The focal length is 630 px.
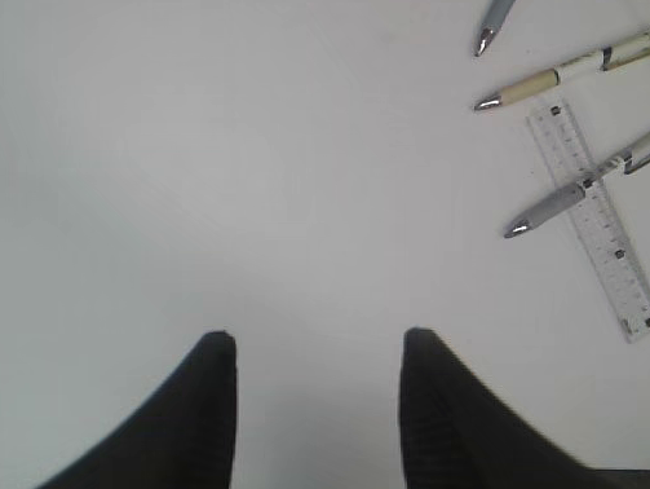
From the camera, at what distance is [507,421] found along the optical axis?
8.8 centimetres

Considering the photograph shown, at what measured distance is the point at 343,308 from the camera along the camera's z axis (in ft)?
1.27

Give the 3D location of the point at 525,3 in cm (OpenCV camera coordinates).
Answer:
(12.7, -15.3, 40.2)

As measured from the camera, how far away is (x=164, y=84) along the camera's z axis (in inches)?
14.65

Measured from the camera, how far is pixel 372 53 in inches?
15.30

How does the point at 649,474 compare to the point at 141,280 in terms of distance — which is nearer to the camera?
the point at 141,280

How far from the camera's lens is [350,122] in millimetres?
387

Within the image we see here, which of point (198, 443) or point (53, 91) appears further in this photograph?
point (53, 91)

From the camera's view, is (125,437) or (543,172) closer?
(125,437)

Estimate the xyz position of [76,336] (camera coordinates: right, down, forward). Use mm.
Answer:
(-143, 53, 367)

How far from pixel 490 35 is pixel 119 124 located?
0.760 ft

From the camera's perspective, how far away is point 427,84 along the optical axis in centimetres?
39.3

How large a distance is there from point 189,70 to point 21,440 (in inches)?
9.17

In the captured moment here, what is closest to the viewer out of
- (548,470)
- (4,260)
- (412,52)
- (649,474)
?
(548,470)

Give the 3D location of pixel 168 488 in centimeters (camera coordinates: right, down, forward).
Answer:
(-1.7, 2.7, 7.2)

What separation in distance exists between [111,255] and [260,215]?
8.9 cm

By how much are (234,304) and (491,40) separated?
0.23 metres

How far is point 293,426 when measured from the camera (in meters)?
0.39

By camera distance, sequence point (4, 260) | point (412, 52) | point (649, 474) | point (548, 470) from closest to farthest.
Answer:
1. point (548, 470)
2. point (4, 260)
3. point (412, 52)
4. point (649, 474)

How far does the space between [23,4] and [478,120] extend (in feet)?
0.92

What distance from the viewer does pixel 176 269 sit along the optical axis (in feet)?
1.23

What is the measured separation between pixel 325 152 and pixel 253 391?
149 millimetres

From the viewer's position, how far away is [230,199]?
1.240 feet
